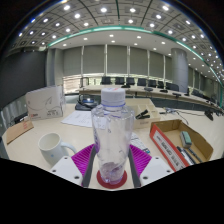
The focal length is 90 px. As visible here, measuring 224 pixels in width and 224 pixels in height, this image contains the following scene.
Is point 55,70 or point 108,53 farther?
point 108,53

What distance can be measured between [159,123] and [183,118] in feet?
1.224

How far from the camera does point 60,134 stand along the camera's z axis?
37.5 cm

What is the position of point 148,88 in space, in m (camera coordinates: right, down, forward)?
(0.793, -0.508, 1.770)

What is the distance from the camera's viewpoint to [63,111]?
0.598 metres

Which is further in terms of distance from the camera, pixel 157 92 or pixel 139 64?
pixel 139 64

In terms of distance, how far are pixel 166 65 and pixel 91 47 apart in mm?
5181

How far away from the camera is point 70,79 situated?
15.129 ft

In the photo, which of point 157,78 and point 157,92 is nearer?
point 157,92

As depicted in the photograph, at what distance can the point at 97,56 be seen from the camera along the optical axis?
4.295 m

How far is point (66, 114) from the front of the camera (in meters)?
0.591

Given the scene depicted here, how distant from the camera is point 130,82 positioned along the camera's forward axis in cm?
473.1

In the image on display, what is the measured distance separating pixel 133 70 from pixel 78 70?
3.304 meters

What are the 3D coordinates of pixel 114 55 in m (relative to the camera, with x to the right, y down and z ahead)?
(0.115, -3.289, 4.369)

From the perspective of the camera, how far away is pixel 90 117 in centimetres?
55.4

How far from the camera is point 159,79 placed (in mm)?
5099

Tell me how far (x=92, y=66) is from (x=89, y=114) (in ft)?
15.809
